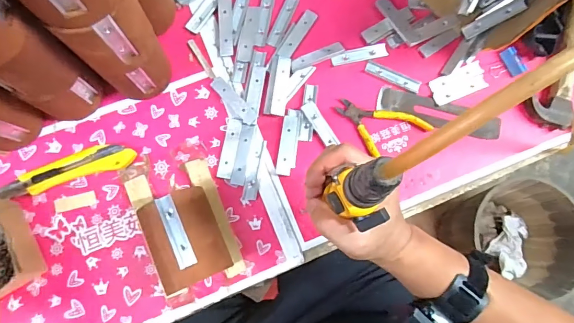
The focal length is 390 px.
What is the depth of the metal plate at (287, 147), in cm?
51.1
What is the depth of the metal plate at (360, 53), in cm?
54.0
